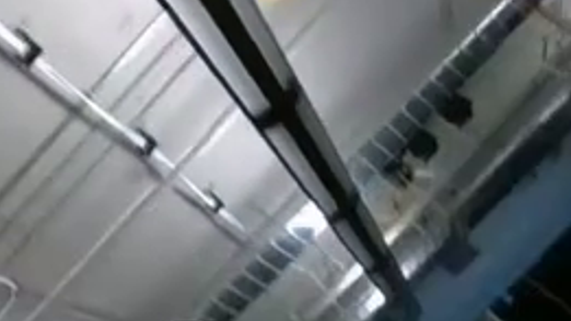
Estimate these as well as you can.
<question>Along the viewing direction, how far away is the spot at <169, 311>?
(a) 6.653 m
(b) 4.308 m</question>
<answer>(b)</answer>
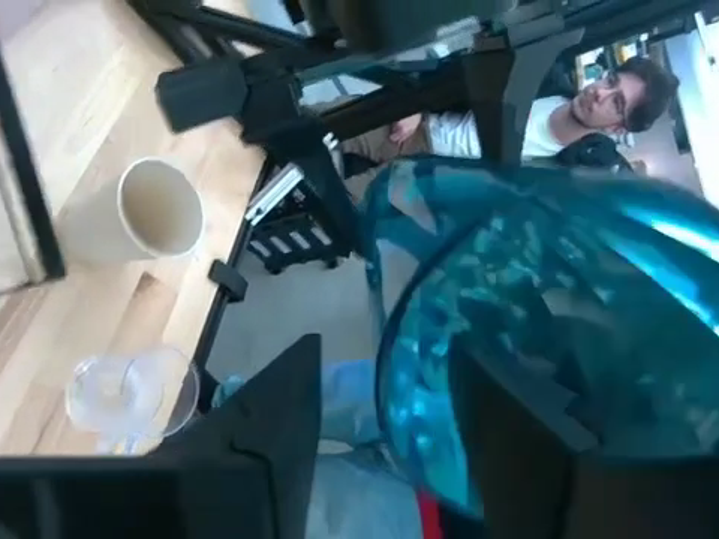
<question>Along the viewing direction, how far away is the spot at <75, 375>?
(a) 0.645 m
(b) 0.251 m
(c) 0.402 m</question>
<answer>(c)</answer>
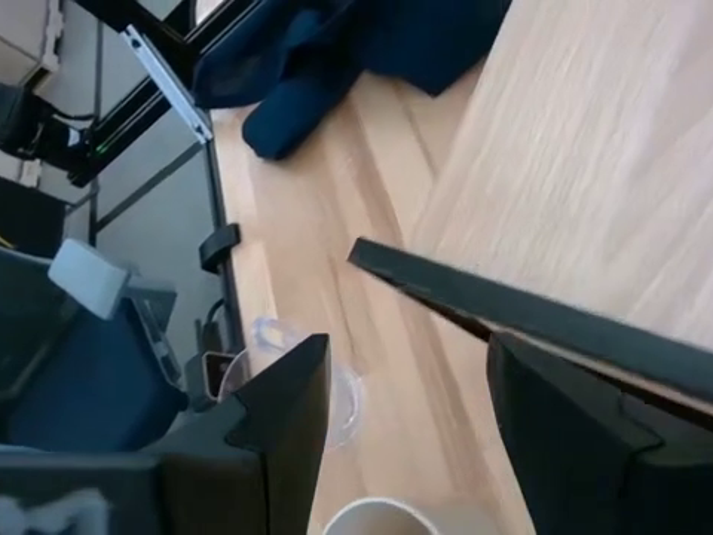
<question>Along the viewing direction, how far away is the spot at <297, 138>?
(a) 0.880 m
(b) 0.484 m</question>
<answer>(b)</answer>
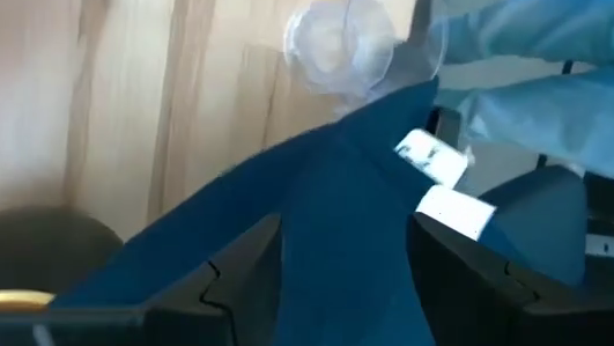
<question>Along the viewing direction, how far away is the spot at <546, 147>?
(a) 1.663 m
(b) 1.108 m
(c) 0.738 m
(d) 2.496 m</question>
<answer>(c)</answer>
